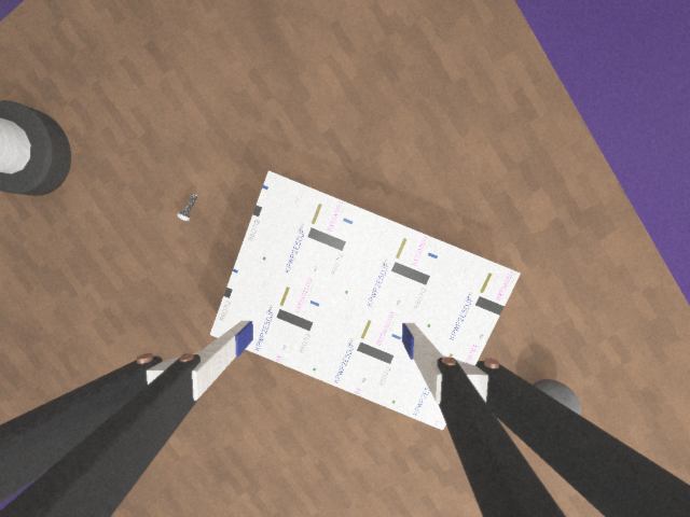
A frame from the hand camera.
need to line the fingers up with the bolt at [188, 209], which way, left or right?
Left.
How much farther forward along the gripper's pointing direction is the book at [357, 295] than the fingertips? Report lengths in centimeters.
10.2 centimeters.
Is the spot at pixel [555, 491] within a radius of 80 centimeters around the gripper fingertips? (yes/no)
Yes.
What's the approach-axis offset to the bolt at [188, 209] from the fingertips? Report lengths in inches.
5.2 inches.
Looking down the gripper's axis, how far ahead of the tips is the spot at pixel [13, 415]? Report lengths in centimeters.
14.8 centimeters.
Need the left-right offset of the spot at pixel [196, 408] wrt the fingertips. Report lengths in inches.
Left by 6.4 inches.
